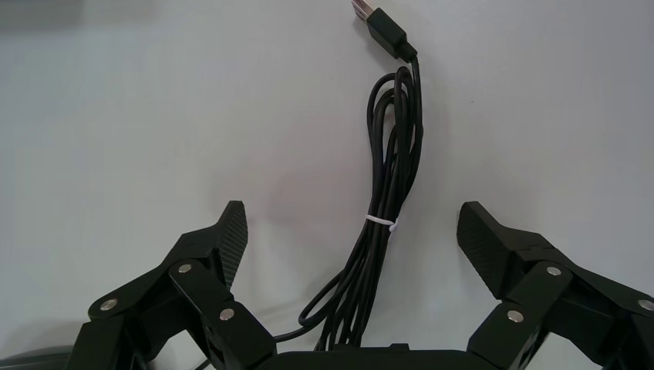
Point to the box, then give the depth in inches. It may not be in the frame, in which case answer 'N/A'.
N/A
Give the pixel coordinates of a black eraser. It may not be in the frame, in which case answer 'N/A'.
N/A
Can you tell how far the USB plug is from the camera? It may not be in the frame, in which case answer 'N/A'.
5.6 inches
